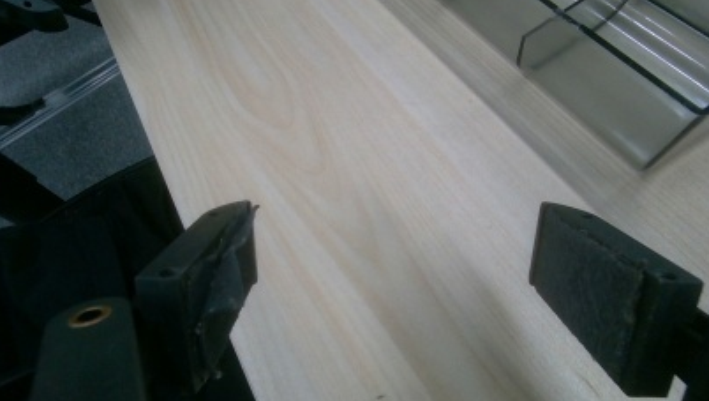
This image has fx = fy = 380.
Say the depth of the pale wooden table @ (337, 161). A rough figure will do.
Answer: About 17 cm.
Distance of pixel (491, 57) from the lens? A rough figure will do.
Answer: About 17 cm.
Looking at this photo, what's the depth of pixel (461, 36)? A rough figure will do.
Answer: About 18 cm.
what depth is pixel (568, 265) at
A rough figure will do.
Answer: About 8 cm.
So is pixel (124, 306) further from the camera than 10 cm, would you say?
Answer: No.
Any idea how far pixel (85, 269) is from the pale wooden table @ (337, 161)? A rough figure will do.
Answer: About 22 cm.
